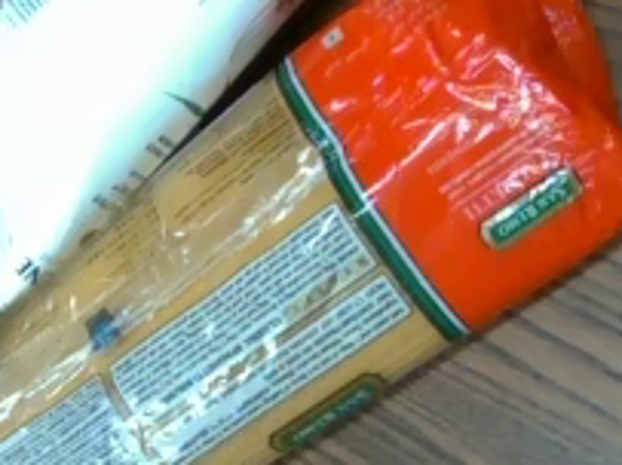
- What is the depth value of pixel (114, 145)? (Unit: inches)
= 10.4
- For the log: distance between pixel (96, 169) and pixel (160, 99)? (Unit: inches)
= 1.0
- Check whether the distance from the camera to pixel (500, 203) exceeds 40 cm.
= no
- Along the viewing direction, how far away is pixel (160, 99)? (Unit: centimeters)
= 26.4
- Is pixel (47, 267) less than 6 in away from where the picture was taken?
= no
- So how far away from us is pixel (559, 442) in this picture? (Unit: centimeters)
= 23.7
